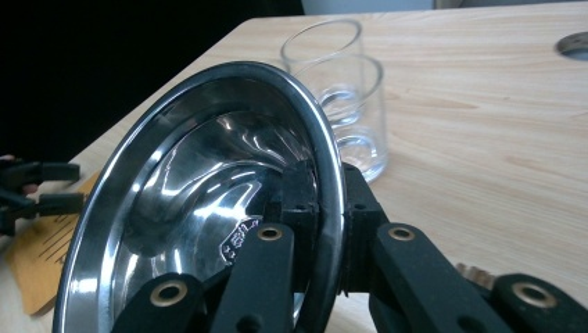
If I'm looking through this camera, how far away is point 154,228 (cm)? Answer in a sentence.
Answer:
From the viewpoint of this photo, point 154,228 is 14.5 centimetres away.
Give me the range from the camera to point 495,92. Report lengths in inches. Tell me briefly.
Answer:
The distance between the lens and point 495,92 is 10.6 inches.
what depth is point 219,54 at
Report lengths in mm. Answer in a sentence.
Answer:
Relative to the camera, point 219,54 sits at a depth of 550 millimetres.
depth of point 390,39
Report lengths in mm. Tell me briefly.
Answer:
Measured from the camera, point 390,39 is 391 millimetres away.
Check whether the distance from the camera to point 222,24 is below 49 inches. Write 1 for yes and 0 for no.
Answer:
0
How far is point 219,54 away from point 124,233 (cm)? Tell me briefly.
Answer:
distance from point 219,54 to point 124,233 is roughly 47.7 centimetres
